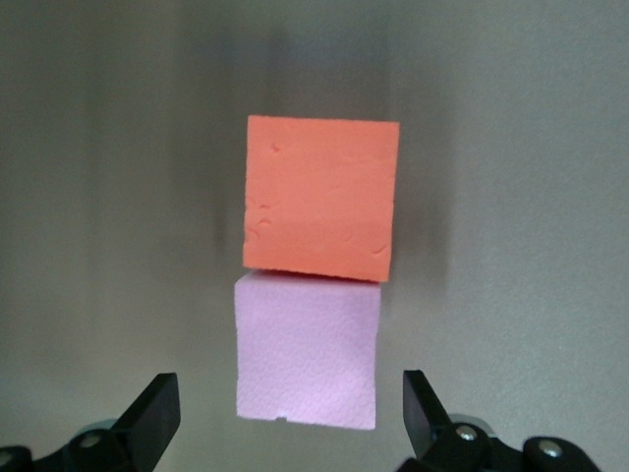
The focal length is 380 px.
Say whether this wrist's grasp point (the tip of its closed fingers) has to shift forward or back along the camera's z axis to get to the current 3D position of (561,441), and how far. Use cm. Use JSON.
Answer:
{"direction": "back", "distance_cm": 6.7}

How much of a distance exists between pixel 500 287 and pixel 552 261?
2.8 centimetres

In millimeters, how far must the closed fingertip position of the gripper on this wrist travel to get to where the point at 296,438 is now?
98

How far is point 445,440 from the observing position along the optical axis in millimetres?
102

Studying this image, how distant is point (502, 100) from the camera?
0.614 ft

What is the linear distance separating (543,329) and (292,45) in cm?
20.3

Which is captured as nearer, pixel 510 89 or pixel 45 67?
pixel 510 89

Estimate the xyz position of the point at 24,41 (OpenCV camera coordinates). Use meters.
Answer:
(-0.202, -0.135, 0.262)

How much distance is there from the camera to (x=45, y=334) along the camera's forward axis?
282mm

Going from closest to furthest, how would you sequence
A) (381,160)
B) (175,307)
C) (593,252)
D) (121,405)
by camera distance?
(381,160), (593,252), (175,307), (121,405)

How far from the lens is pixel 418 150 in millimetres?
200

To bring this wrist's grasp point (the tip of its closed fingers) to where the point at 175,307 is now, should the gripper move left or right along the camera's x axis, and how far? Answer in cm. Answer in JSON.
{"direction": "left", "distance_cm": 8.2}

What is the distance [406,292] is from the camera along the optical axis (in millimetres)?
210

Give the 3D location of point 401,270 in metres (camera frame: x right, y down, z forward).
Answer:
(0.047, 0.018, 0.209)

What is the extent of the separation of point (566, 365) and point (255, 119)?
0.193 metres

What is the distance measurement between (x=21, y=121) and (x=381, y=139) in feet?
0.889

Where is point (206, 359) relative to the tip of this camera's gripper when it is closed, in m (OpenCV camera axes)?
(-0.061, 0.019, 0.083)

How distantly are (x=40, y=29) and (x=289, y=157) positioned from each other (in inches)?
9.08

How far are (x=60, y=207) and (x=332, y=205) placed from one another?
0.721 feet

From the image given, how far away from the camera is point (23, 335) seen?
289 millimetres

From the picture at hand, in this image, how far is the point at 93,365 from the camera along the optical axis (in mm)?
272

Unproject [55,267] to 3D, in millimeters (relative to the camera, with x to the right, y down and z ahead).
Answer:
(-189, 22, 273)

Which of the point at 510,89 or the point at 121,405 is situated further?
the point at 121,405

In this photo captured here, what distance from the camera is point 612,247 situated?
0.593 feet

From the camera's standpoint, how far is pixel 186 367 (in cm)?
25.1

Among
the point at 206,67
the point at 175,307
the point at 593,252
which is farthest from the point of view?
the point at 175,307

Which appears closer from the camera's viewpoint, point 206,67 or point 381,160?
point 381,160
